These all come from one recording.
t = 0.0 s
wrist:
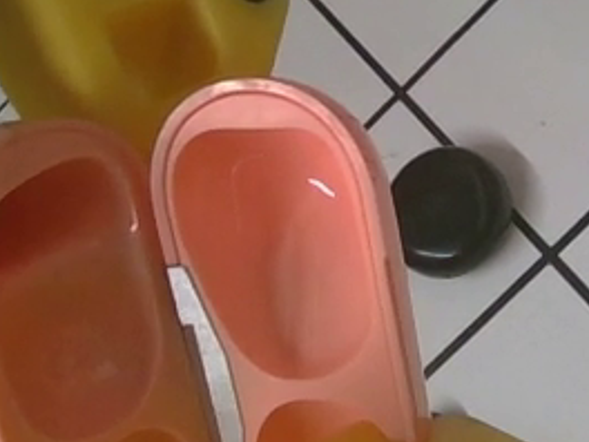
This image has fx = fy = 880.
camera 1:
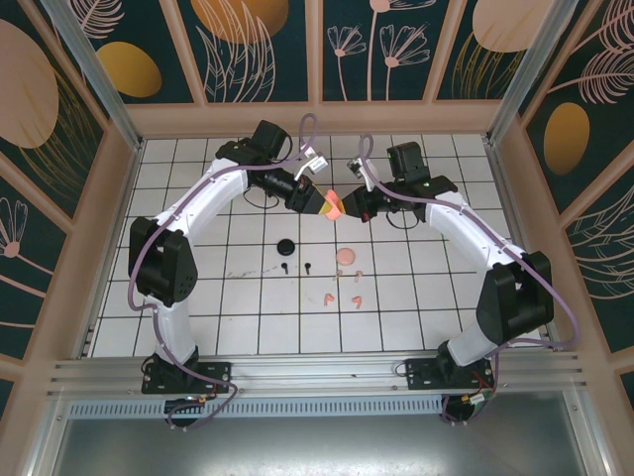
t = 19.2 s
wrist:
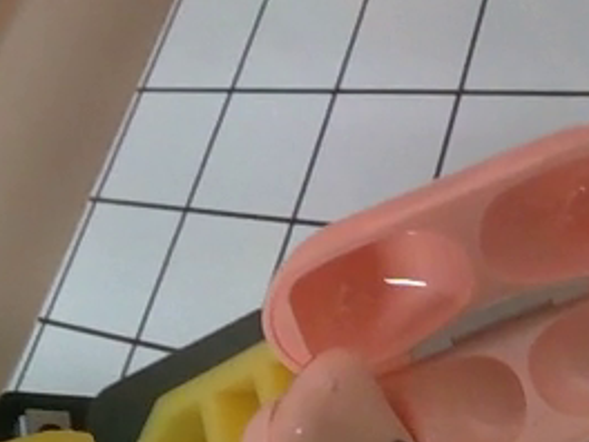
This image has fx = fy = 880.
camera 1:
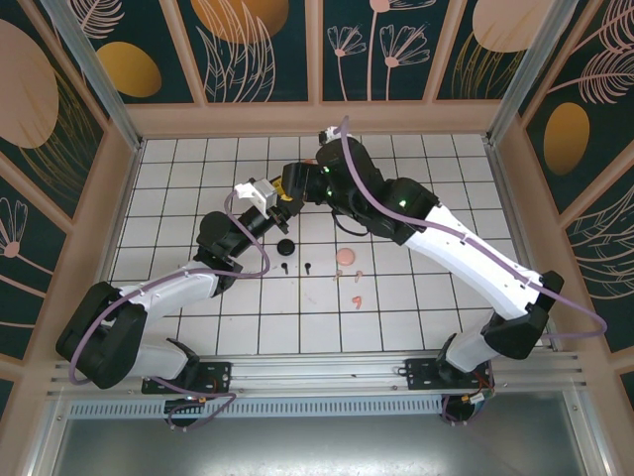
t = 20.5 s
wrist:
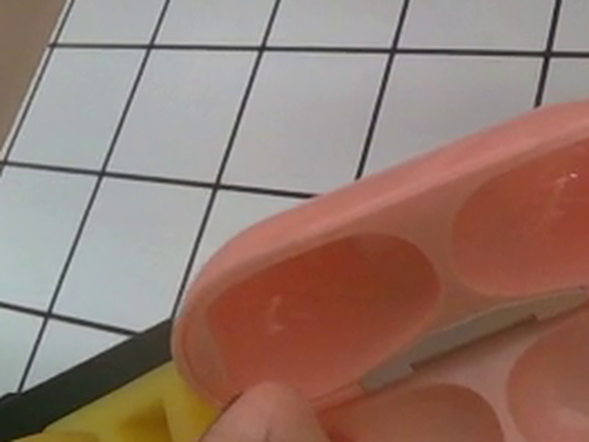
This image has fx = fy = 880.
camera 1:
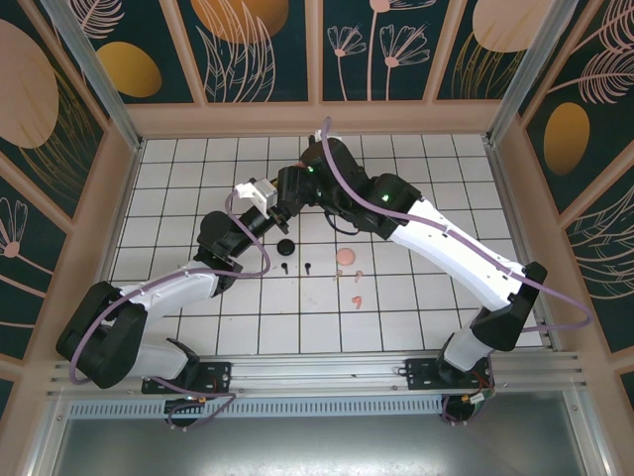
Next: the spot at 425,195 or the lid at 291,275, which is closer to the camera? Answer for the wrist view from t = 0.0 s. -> the lid at 291,275
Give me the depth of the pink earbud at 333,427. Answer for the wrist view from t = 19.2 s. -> 11.1 cm
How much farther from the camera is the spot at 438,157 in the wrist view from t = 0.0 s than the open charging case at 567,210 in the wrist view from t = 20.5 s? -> 23.0 cm
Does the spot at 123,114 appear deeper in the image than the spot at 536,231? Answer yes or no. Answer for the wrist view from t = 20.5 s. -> yes
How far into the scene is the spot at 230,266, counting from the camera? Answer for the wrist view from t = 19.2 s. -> 61.7 cm
